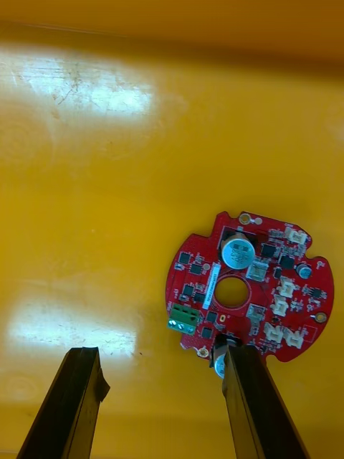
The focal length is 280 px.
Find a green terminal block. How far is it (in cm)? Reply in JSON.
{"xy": [183, 319], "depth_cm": 15.2}
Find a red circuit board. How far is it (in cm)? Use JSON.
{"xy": [317, 295], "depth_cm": 14.9}
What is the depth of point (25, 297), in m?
0.17
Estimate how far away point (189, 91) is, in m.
0.14
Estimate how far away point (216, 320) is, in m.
0.16
